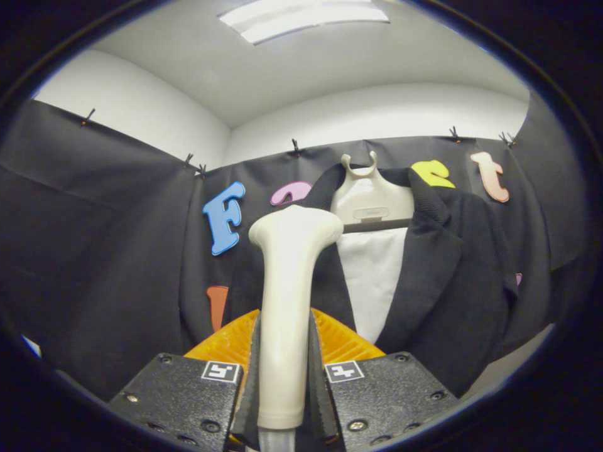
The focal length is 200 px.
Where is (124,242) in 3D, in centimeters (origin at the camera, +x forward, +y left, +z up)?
(53.6, 66.4, -7.0)

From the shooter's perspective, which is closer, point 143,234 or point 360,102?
point 143,234

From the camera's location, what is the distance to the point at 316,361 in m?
0.073

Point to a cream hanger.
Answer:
[370, 198]

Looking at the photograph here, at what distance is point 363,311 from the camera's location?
0.188m

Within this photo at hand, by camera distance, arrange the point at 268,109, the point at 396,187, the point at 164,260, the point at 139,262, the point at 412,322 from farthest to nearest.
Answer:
the point at 268,109, the point at 164,260, the point at 139,262, the point at 396,187, the point at 412,322

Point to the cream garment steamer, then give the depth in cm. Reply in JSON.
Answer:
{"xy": [287, 294], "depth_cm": 12.2}

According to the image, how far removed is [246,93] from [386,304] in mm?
2046

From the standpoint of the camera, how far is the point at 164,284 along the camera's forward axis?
0.675 meters

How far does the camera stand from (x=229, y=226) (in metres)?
0.783

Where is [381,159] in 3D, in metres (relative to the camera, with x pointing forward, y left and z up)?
(0.780, -0.348, 0.329)

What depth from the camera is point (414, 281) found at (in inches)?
6.93

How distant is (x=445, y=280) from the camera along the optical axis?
0.537 feet

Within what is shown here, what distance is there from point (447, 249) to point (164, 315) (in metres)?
0.950

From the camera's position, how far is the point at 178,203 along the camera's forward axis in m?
0.828

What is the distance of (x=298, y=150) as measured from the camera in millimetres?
936

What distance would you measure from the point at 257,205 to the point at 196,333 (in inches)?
27.73

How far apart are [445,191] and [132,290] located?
0.962 metres

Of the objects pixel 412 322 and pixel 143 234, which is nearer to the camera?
pixel 412 322
